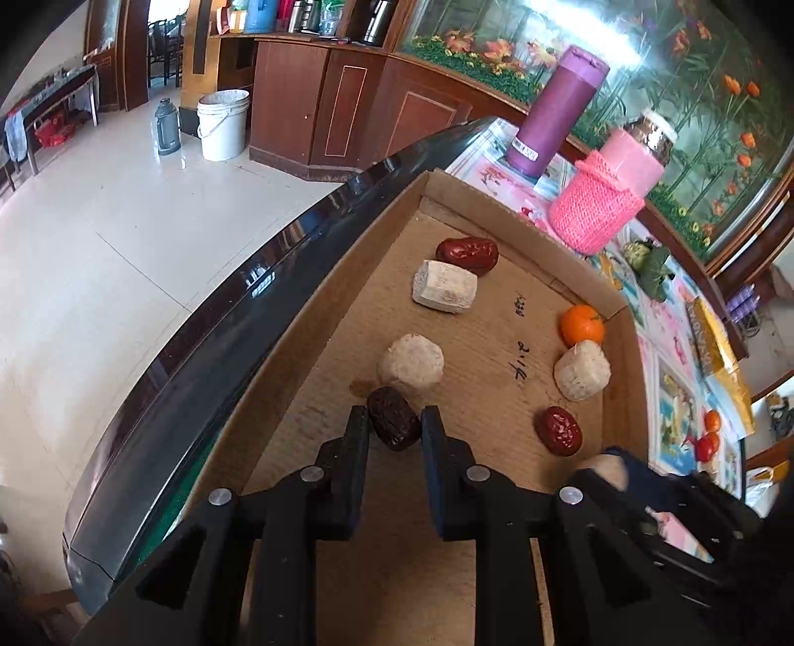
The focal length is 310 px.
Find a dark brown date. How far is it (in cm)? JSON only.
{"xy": [395, 422], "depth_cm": 11.9}
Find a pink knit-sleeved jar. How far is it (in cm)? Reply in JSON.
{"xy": [610, 185], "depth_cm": 20.9}
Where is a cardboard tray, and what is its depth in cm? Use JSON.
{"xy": [395, 584], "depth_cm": 9.9}
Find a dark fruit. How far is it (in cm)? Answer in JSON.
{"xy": [558, 429], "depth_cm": 14.3}
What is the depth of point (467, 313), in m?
0.184
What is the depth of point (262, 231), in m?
1.131
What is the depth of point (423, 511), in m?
0.120
